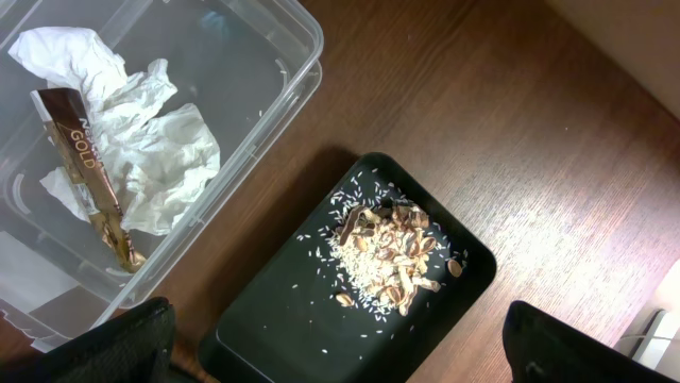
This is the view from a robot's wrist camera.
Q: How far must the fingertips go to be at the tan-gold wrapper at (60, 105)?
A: 30.8 cm
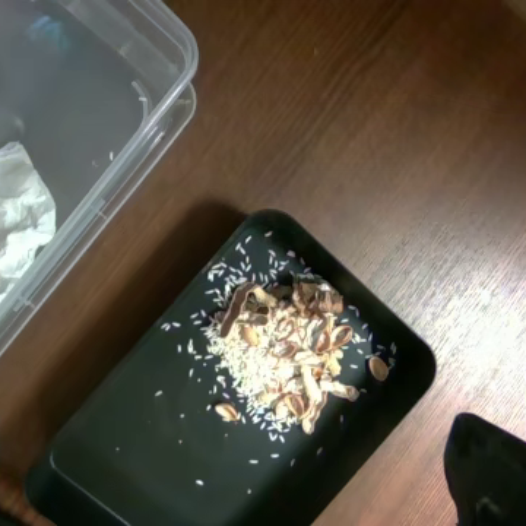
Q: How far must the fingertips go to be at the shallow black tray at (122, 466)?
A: 30.9 cm
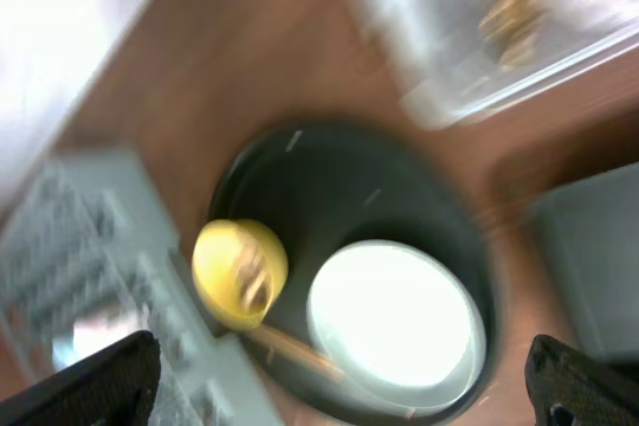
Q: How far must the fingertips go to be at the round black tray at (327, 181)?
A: 31.5 cm
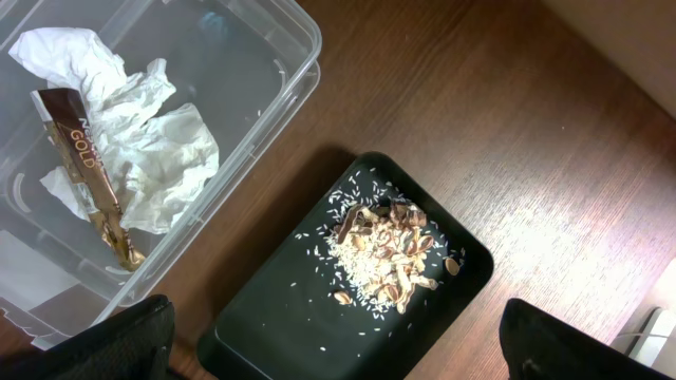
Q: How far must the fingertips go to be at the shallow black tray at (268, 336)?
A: 30.9 cm
